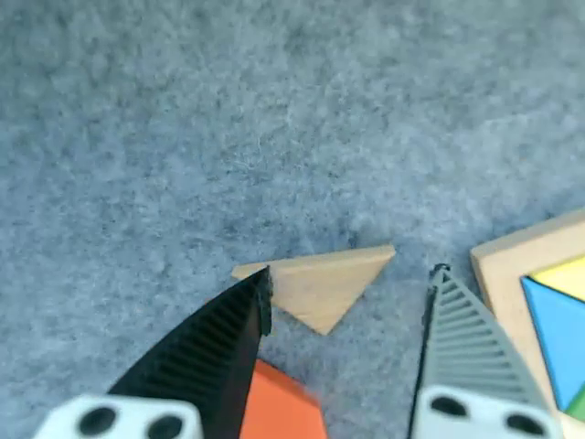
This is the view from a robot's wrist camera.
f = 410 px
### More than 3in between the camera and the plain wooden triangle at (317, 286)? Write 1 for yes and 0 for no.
1

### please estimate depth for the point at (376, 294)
Approx. 13.0cm

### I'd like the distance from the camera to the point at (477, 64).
Approx. 11.0cm

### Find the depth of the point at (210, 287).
Approx. 13.3cm

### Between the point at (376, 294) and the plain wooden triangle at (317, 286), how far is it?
Approx. 2.0cm

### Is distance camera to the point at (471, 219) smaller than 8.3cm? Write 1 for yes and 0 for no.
0

